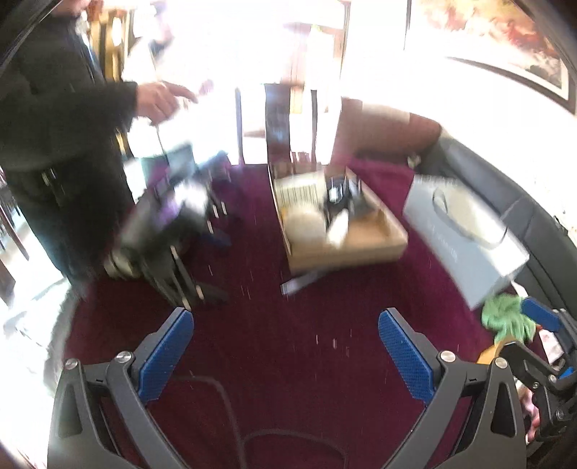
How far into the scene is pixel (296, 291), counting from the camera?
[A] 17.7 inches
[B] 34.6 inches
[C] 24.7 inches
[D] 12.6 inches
D
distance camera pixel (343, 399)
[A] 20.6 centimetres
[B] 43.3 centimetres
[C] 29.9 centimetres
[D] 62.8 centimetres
A
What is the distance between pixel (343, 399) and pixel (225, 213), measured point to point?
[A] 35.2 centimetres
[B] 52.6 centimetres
A
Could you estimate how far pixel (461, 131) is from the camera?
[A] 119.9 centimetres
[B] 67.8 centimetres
A
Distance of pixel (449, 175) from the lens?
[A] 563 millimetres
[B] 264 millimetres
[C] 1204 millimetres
C
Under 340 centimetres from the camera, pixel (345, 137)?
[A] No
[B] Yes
B
